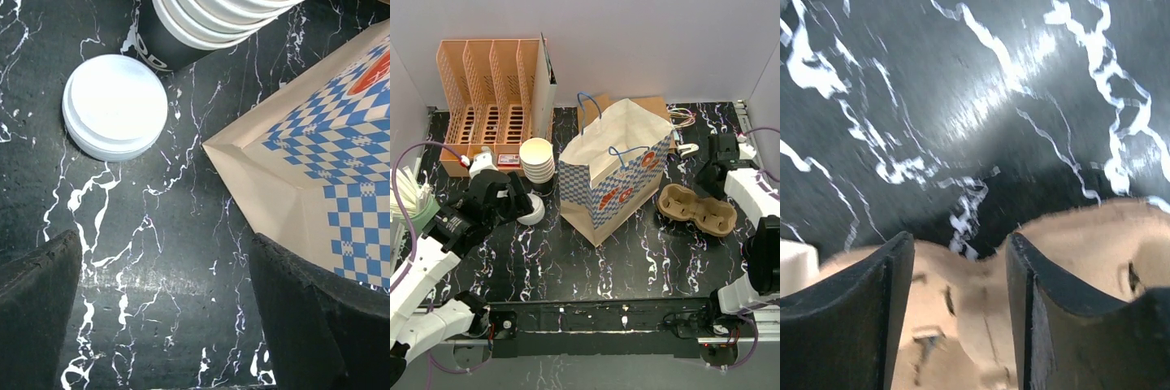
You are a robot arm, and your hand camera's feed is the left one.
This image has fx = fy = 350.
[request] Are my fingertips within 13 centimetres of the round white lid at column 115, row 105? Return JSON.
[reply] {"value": false}
